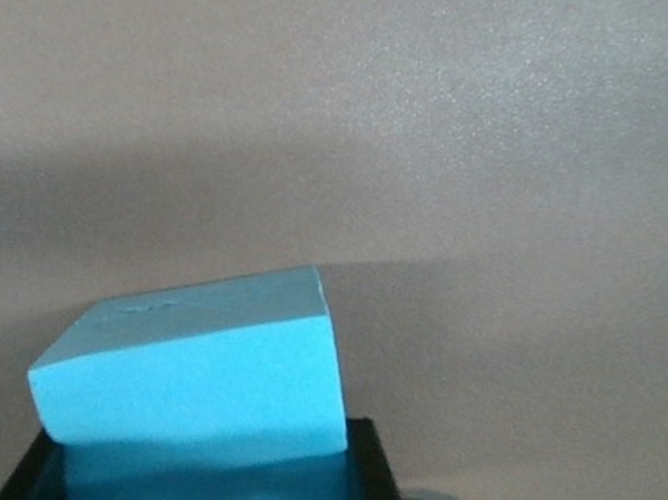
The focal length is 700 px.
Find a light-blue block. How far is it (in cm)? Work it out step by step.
Position in the image: (193, 405)
Opposite edges: (67, 476), (344, 429)
Size in the image = √((344 - 67)² + (476 - 429)²) = 281 px
Physical size ≈ 5.7 cm
Distance = focal length × physical size / size in the image = 700 × 5.7 / 281 = 14.2 cm
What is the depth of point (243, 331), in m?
0.138
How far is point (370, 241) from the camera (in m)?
0.189
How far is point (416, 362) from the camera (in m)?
0.191
